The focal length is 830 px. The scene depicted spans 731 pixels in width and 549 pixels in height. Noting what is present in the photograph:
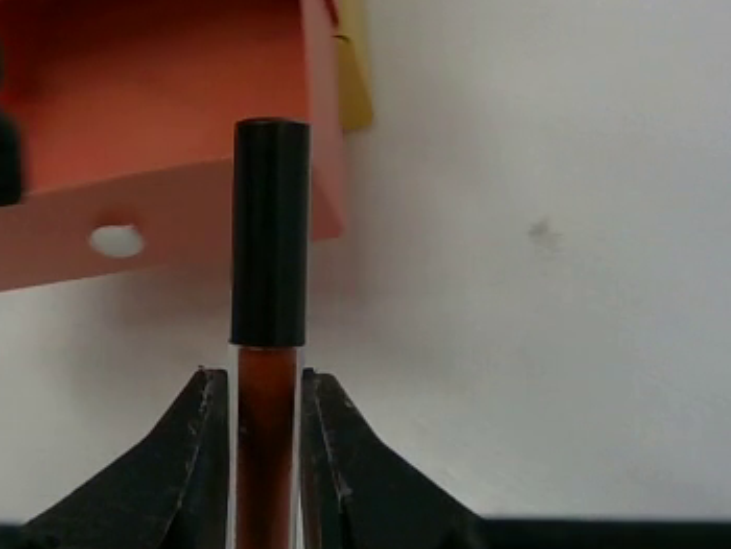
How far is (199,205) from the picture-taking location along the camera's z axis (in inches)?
12.40

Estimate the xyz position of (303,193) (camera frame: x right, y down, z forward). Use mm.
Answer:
(-11, -14, 143)

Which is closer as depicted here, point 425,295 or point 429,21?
point 425,295

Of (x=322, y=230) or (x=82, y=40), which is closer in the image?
(x=322, y=230)

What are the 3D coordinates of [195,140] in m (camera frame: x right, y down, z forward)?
(-0.082, -0.064, 0.388)

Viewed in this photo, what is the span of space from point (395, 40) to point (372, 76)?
1.12 inches

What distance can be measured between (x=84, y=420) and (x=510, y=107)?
0.913ft

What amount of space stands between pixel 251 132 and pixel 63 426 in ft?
1.050

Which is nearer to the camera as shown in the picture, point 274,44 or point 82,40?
point 274,44

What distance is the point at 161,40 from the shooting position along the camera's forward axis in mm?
420

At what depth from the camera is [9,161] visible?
112 mm

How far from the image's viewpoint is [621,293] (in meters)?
0.384

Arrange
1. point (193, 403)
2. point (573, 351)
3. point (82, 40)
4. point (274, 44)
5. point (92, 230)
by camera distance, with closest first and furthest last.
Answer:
point (193, 403)
point (92, 230)
point (573, 351)
point (274, 44)
point (82, 40)

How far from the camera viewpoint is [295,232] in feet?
0.461

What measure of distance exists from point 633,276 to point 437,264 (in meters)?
0.089

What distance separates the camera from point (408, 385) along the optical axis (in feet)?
1.254

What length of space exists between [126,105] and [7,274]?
4.27 inches

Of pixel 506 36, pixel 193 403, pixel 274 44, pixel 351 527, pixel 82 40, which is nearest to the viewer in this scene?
pixel 351 527

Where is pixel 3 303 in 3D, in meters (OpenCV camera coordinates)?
(-0.212, 0.017, 0.461)

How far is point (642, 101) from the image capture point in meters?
0.436

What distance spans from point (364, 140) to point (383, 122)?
0.052 ft

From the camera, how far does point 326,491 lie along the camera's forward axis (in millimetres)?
91

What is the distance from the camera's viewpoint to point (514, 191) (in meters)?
0.425
